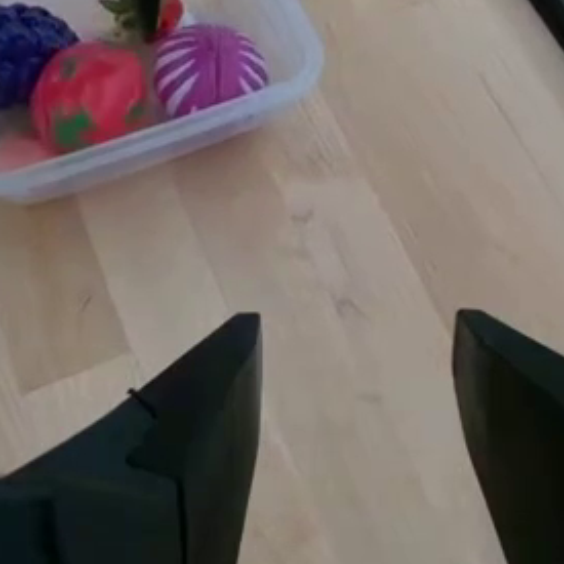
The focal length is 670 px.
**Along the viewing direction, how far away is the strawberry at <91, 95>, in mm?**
about 285 millimetres

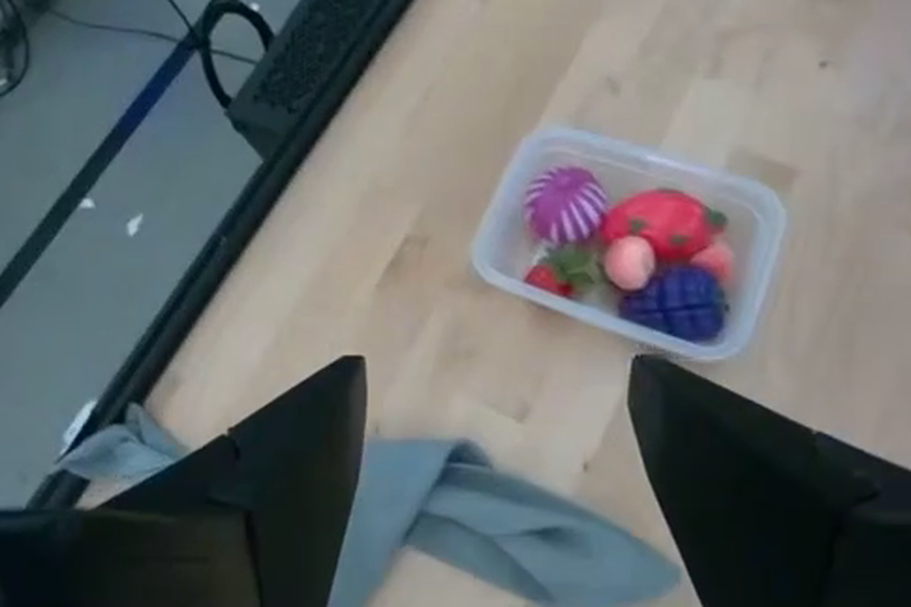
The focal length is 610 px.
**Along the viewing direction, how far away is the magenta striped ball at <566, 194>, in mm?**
about 401 millimetres

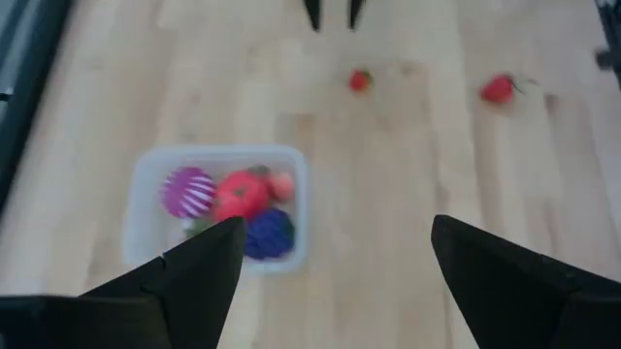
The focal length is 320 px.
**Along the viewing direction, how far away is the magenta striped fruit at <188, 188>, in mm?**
about 315 millimetres

